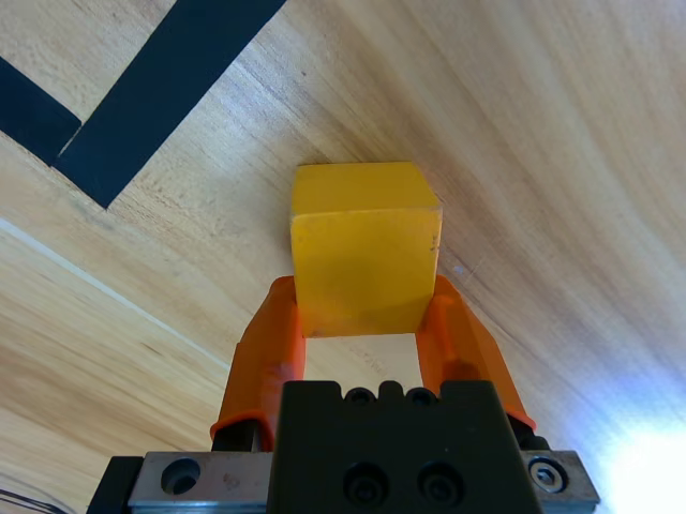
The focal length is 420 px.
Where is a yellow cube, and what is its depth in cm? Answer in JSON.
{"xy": [366, 220], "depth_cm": 10.8}
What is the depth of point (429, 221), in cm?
10.9
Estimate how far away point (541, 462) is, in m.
0.08
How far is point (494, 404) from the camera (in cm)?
7.7
